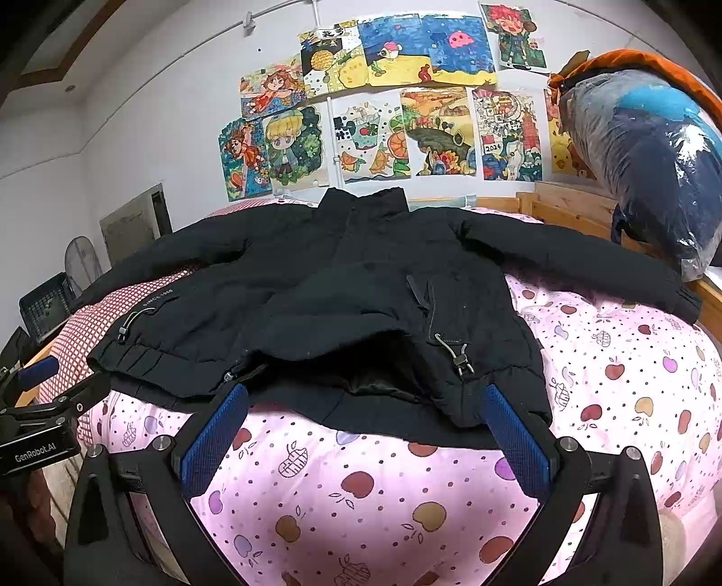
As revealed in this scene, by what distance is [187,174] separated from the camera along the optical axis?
110.8 cm

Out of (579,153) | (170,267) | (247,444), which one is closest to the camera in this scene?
(247,444)

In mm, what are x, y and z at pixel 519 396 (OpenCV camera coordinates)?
(99, 57, 149)

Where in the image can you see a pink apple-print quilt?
(631,360)

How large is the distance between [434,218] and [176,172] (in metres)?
1.360

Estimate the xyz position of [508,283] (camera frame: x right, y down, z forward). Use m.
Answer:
(0.212, -0.032, 0.367)

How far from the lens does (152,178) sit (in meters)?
1.140

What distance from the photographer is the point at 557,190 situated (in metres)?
0.685

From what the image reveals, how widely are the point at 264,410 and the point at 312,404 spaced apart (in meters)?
0.044

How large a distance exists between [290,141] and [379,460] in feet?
3.809

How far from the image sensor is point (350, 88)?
2.714ft

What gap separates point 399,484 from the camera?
0.145 meters

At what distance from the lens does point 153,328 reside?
0.784 feet

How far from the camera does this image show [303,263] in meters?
0.501

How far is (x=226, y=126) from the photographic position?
96.8 centimetres

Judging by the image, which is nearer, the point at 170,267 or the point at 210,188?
the point at 170,267

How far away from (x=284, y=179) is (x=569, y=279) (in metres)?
1.091

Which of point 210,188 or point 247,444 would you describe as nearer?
point 247,444
